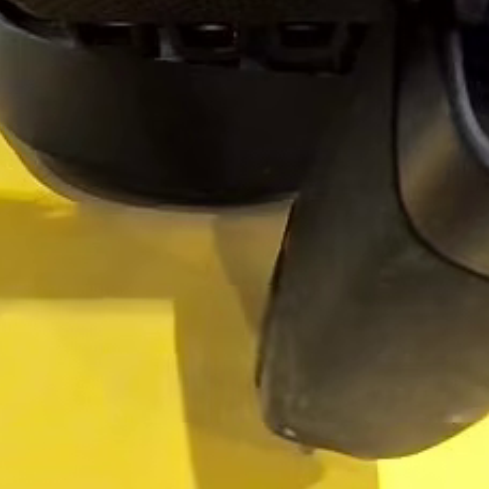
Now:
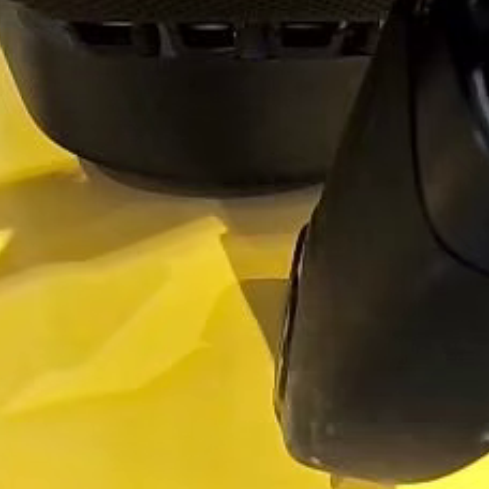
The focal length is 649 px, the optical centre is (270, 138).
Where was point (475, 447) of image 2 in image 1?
on the gripper
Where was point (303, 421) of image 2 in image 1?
on the gripper
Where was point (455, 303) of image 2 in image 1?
on the gripper
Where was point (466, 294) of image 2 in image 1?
on the gripper
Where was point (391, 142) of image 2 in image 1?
on the gripper
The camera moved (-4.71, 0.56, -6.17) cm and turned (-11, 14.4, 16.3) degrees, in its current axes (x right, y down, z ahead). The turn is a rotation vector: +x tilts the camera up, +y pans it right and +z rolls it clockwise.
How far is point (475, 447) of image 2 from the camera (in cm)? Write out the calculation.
Match in image 1: it moves with the camera, so can't triangulate
Estimated depth ≈ 7.3 cm
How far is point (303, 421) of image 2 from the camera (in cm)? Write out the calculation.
Match in image 1: it moves with the camera, so can't triangulate
Estimated depth ≈ 8.3 cm
